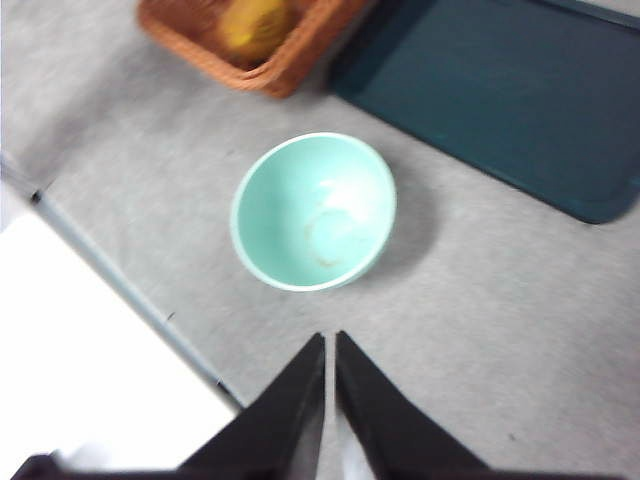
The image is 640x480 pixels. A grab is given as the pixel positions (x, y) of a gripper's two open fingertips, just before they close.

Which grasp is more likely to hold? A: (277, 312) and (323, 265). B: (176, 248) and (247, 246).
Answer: A

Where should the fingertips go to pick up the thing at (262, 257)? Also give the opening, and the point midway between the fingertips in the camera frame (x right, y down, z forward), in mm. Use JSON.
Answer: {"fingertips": [[334, 204], [341, 126]], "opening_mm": 68, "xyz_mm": [8, -59, 356]}

